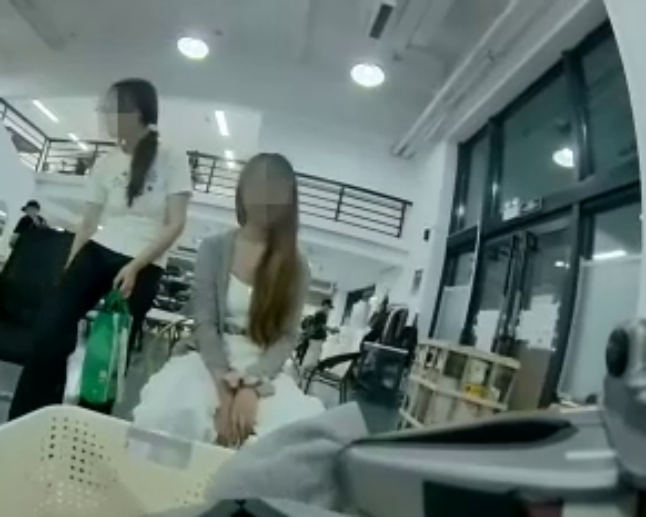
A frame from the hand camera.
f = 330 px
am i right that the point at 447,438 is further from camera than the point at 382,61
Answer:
No
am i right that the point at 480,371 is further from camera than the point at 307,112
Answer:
No
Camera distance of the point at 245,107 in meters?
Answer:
About 6.04m
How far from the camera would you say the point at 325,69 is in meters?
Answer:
About 5.34m
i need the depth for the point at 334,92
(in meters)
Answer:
About 5.69m
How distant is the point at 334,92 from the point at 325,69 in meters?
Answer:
About 0.44m
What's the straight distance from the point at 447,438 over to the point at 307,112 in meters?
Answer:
About 6.59m
